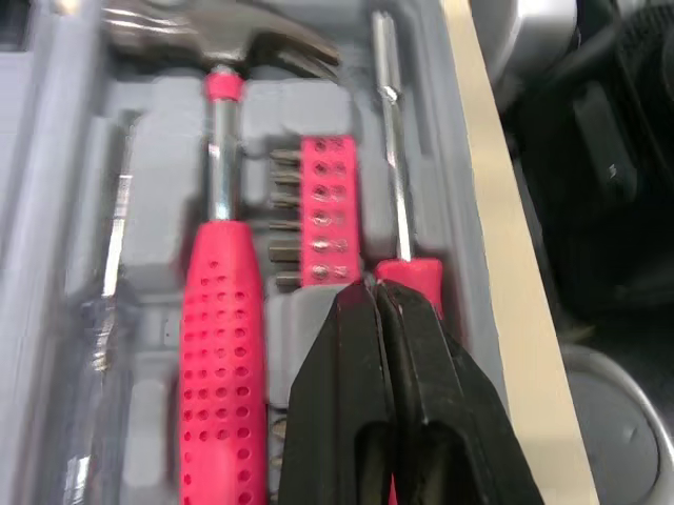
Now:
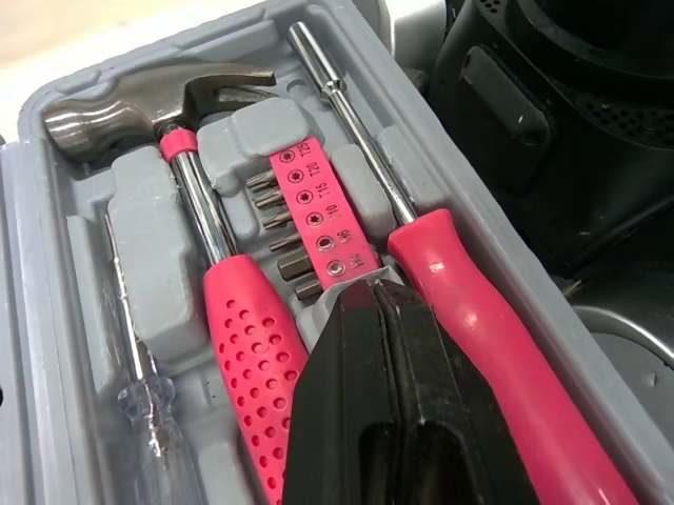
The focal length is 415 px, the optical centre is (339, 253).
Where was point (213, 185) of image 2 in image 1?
[241, 142]
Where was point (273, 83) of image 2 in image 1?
[335, 64]
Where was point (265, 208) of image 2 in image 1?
[281, 185]
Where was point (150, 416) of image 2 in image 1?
[104, 334]
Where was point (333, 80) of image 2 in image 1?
[393, 87]
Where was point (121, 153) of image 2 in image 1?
[168, 68]
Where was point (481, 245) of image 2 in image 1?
[456, 305]
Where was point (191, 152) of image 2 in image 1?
[232, 100]
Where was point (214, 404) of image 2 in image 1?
[165, 343]
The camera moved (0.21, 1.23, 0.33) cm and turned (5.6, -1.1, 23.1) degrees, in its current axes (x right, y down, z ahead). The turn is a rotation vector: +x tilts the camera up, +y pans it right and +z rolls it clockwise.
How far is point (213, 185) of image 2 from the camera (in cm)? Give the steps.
In image 1: (241, 142)
Lens distortion: small
Without the rotation = (241, 142) rotated by (-5.6, 1.1, -23.1) degrees = (224, 228)
Parallax in y = 228 - 185 = 43 px
Pixels from centre = 228 - 253 = -25 px
Depth = (focal length × move down - pixels from centre × move ahead) / parallax = (415 × 1.23 - (-25) × 0.33) / 43 = (510.45 - (-8.25)) / 43 = 518.7 / 43 = 12.1 cm
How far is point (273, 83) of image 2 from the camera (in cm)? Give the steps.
In image 1: (335, 64)
Lens distortion: small
Without the rotation = (335, 64) rotated by (-5.6, 1.1, -23.1) degrees = (280, 125)
Parallax in y = 125 - 83 = 42 px
Pixels from centre = 125 - 253 = -128 px
Depth = (focal length × move down - pixels from centre × move ahead) / parallax = (415 × 1.23 - (-128) × 0.33) / 42 = (510.45 - (-42.24)) / 42 = 552.69 / 42 = 13.2 cm
